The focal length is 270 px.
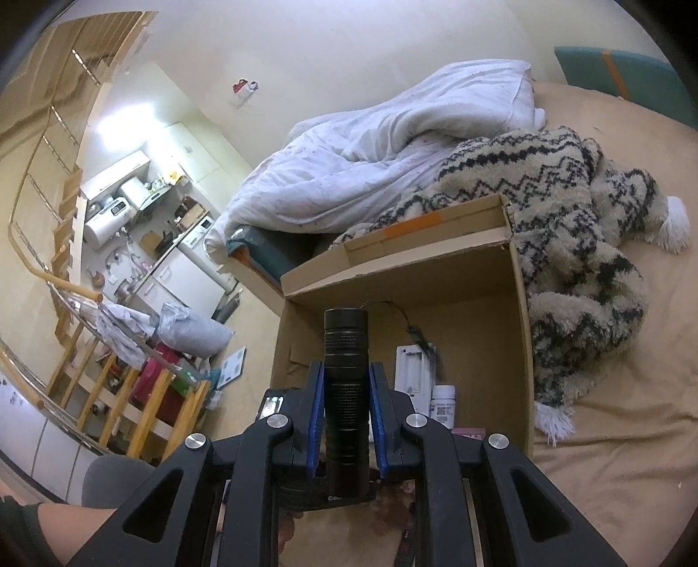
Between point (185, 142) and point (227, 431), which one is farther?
point (185, 142)

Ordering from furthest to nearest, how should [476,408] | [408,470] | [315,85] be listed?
1. [315,85]
2. [476,408]
3. [408,470]

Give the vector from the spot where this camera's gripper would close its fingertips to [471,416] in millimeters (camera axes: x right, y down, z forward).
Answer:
(128, 82, 113)

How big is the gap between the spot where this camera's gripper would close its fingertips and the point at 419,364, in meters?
0.18

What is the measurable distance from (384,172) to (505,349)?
50.6 cm

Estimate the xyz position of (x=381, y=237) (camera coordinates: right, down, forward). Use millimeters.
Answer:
(57, -110, 440)

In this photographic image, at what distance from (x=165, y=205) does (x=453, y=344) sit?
3581 mm

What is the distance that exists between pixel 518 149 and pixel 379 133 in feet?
1.40

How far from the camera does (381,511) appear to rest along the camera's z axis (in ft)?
0.74

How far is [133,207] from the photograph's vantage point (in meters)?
2.17

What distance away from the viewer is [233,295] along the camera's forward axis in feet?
8.66

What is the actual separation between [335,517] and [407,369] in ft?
0.67

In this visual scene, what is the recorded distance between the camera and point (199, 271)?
2.55 m

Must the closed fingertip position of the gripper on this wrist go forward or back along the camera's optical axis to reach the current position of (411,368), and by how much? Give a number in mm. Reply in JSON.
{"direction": "forward", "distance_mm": 164}

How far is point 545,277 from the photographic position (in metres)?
0.24

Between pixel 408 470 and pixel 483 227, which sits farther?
pixel 483 227

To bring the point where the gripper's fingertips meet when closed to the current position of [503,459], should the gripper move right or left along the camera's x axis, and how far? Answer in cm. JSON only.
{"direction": "right", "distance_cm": 4.2}

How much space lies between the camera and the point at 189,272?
8.017 feet

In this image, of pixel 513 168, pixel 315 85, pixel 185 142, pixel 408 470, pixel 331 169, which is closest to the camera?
pixel 408 470

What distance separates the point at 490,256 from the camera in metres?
0.21

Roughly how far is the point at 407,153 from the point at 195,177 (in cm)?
307.6

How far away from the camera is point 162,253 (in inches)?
96.23

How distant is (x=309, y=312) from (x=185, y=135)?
12.372 feet

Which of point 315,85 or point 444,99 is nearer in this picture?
point 444,99

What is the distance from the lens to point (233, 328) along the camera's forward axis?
81.89 inches

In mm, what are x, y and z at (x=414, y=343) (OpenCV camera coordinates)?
(82, 50, 321)

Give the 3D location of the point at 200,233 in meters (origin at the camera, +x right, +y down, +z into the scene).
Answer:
(-1.657, -0.777, 2.629)
